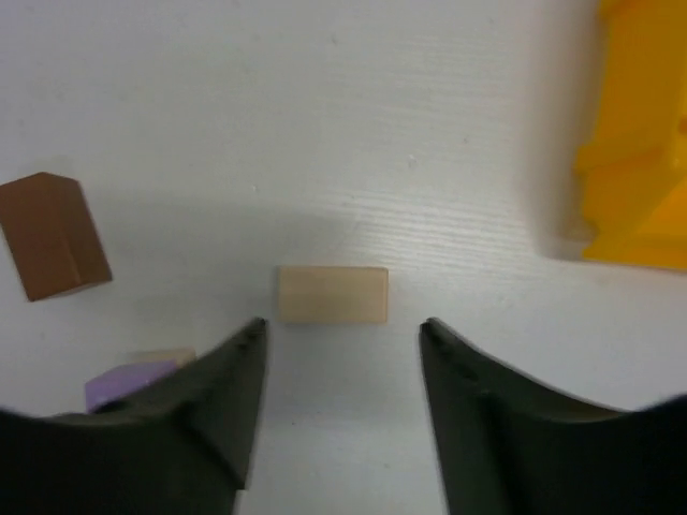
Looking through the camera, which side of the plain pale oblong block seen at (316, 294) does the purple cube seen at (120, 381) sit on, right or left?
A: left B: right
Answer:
A
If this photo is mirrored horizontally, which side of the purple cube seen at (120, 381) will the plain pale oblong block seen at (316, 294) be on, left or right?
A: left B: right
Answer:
A
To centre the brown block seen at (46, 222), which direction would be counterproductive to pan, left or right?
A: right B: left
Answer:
A
